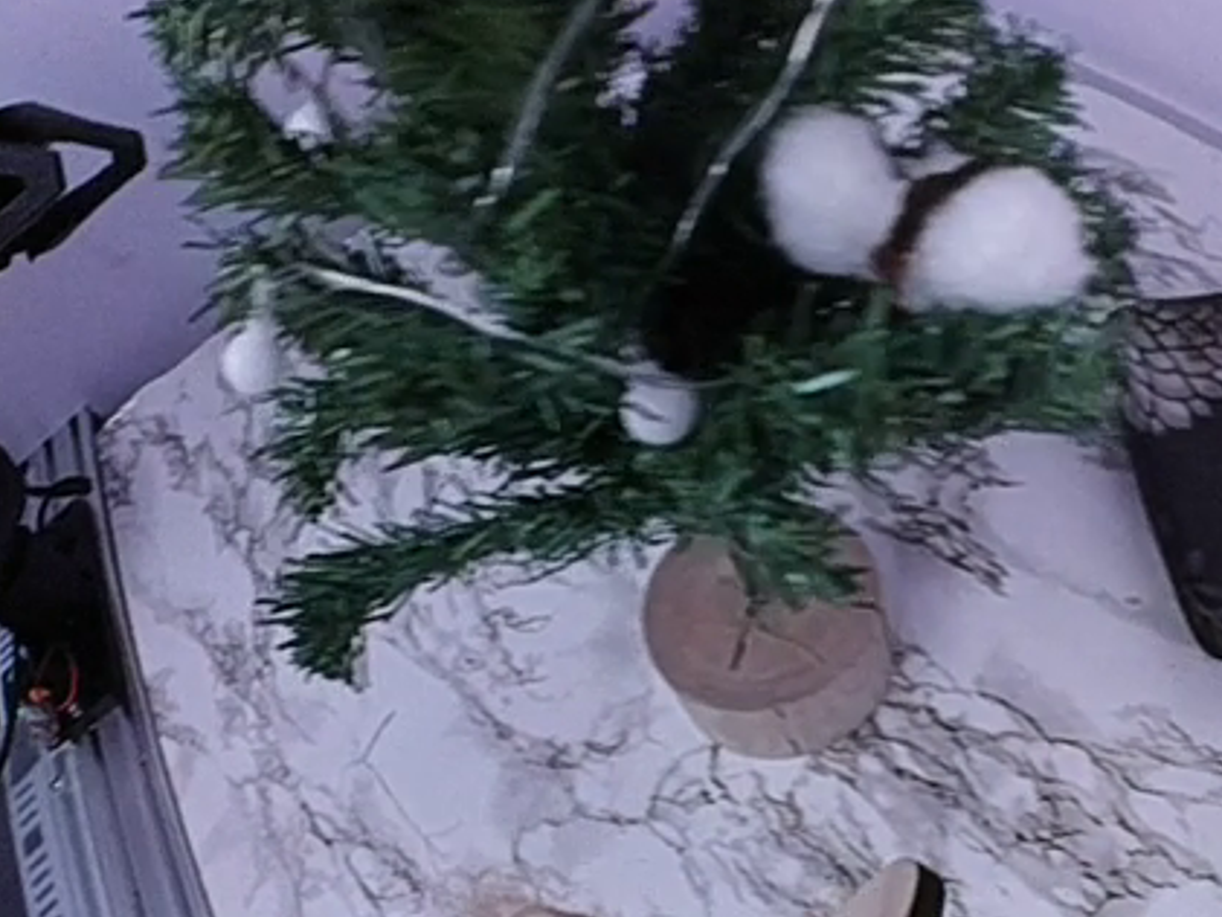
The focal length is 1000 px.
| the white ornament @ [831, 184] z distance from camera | 20.0 centimetres. |
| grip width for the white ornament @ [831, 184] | 3.0 centimetres. |
